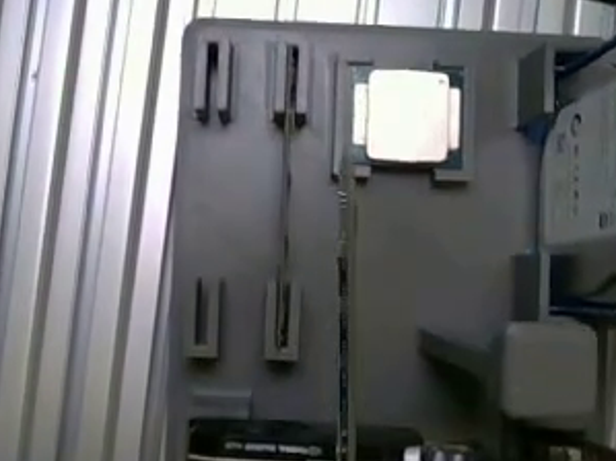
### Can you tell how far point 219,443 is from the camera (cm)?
30.1

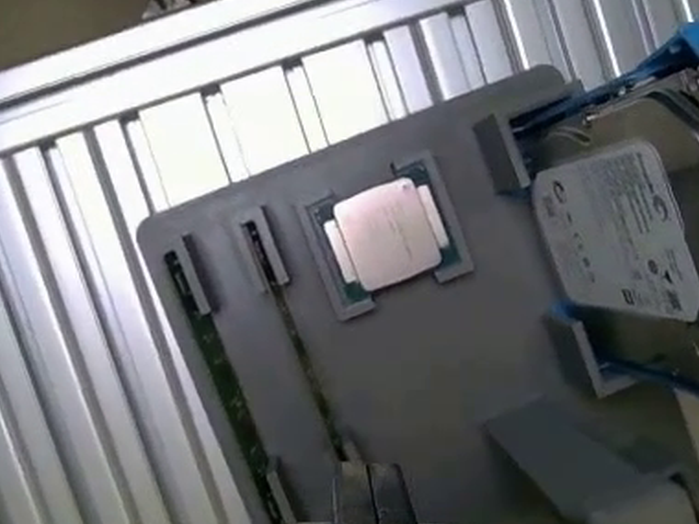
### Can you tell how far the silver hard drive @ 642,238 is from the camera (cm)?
23.9

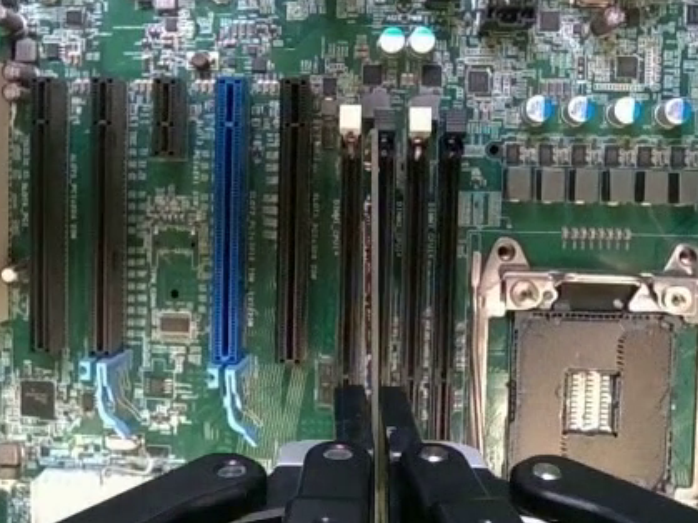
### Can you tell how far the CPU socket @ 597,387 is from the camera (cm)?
21.5

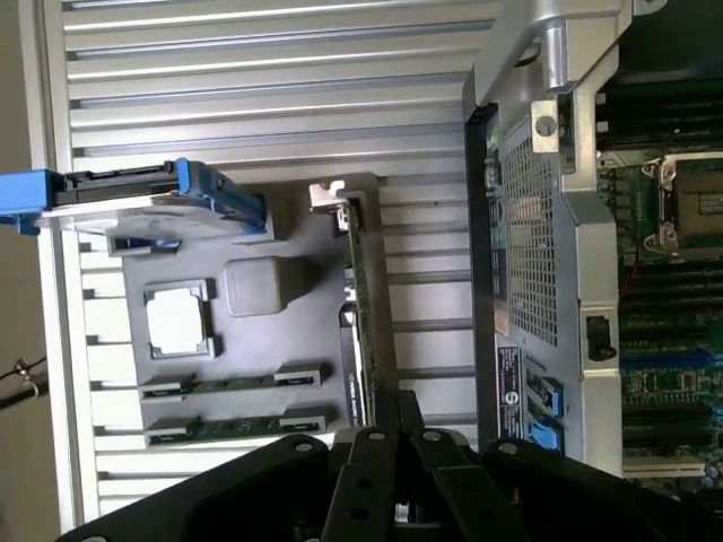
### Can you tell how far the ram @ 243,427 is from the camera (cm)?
35.7

